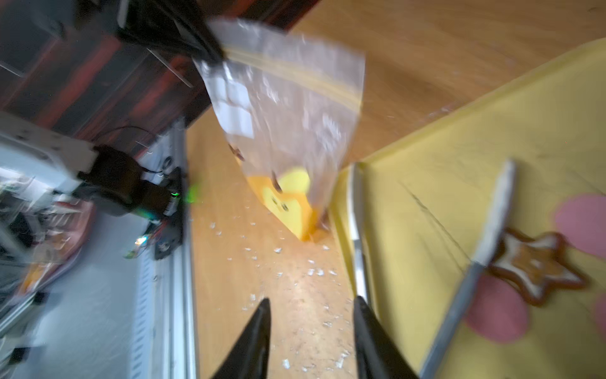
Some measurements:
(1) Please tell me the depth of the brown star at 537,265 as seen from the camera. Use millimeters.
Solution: It's roughly 147 mm from the lens.
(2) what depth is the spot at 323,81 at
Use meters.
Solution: That's 0.160 m.
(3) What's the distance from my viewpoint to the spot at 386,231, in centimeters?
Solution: Looks like 21.7 cm.
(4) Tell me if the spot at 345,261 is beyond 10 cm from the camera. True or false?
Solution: True.
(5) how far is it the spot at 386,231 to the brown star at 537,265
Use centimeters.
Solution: Around 10.6 cm.
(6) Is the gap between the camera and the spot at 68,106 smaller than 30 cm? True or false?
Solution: False.
